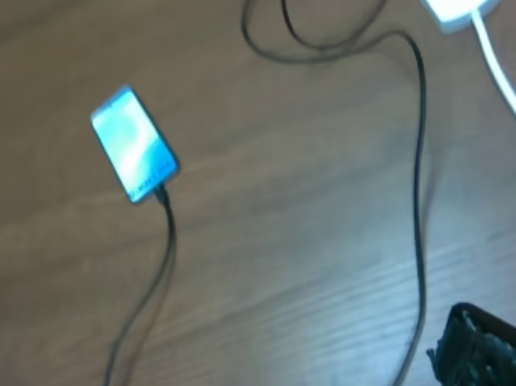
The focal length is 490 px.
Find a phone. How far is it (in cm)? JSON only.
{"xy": [138, 150], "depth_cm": 61.9}
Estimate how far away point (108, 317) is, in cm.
54.6
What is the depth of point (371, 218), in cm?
46.3
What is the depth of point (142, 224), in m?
0.577
